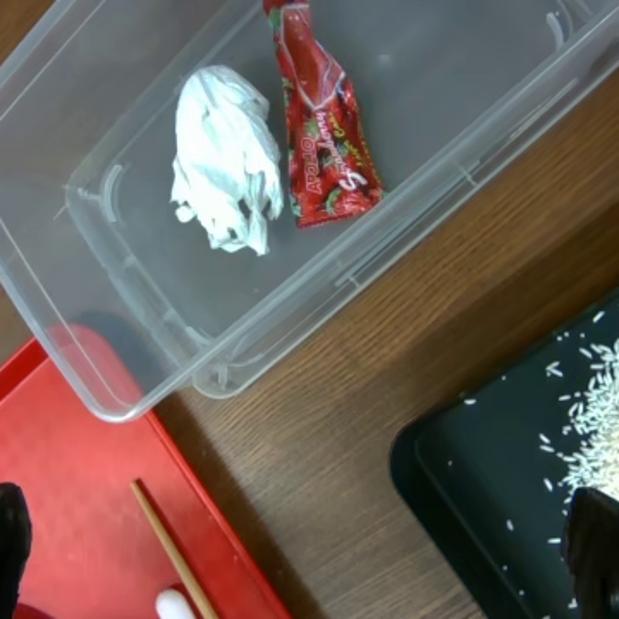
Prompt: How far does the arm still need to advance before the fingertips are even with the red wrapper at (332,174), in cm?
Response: 23.8 cm.

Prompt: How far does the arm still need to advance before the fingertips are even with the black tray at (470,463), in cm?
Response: 17.2 cm.

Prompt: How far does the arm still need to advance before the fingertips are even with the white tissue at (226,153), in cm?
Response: 25.3 cm.

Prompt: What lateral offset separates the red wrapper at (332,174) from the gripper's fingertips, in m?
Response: 0.019 m right.

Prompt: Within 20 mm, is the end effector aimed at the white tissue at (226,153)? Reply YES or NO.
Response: NO.

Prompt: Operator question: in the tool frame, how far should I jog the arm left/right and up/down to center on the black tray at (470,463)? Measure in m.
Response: 0.095 m right, then 0.134 m down.

